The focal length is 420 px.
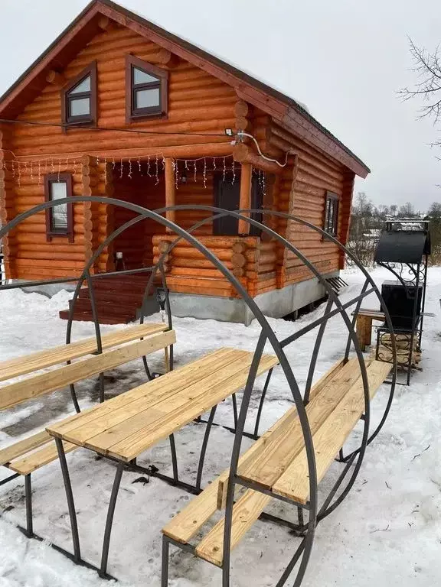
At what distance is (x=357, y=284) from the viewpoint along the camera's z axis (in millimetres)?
15750

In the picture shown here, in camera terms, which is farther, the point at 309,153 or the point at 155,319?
the point at 309,153

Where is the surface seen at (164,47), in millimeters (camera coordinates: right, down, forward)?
(-1084, -4808, 8281)

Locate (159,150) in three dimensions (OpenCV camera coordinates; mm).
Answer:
(-1274, -3005, 8875)

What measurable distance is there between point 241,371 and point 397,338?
3508mm

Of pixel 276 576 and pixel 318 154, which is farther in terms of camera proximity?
pixel 318 154

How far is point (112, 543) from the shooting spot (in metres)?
2.66

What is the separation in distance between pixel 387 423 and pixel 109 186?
791cm

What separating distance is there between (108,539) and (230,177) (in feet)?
31.9

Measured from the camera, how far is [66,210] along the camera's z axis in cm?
1023

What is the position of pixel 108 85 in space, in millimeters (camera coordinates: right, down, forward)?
(-2480, -4613, 9375)

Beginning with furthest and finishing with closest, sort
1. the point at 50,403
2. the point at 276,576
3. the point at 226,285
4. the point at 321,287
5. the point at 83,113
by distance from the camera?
the point at 321,287 → the point at 83,113 → the point at 226,285 → the point at 50,403 → the point at 276,576

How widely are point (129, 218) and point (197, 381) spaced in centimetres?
920

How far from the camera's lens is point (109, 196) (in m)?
9.62

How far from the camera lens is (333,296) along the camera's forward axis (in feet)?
9.36

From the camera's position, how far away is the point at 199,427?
13.9 ft

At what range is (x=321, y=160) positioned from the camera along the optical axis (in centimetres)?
1150

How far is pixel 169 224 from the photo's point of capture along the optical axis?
7.29 ft

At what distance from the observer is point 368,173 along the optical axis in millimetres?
14562

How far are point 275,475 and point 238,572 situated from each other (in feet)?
2.66

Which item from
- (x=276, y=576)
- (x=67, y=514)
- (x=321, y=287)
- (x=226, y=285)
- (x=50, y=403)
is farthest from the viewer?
(x=321, y=287)

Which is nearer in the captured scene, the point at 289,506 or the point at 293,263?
the point at 289,506

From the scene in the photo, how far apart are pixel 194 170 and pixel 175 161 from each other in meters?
1.51
